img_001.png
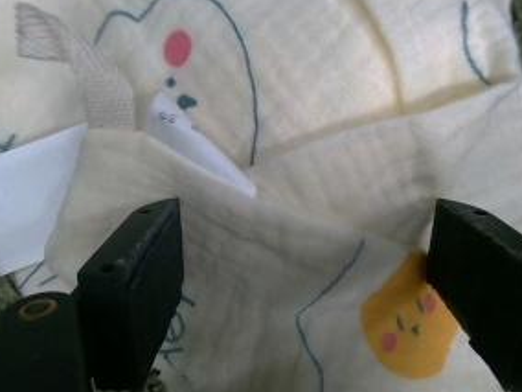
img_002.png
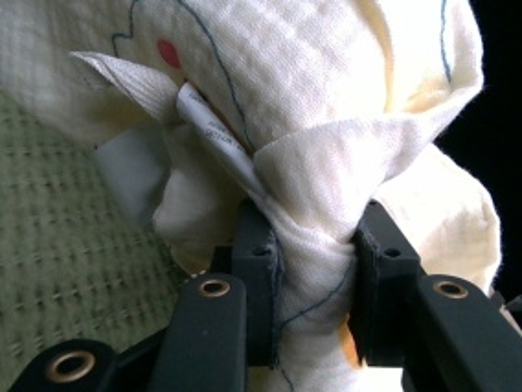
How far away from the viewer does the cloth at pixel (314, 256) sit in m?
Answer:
Roughly 0.083 metres.
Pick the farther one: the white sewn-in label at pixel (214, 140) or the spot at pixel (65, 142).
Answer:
The spot at pixel (65, 142).
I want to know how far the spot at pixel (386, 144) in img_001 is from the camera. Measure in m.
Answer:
Roughly 0.104 metres.
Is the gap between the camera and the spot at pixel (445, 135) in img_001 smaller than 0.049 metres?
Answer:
No.
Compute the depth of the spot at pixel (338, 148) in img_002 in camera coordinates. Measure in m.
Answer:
Roughly 0.080 metres.
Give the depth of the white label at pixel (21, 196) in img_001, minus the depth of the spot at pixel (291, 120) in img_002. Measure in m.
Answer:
0.042 metres.
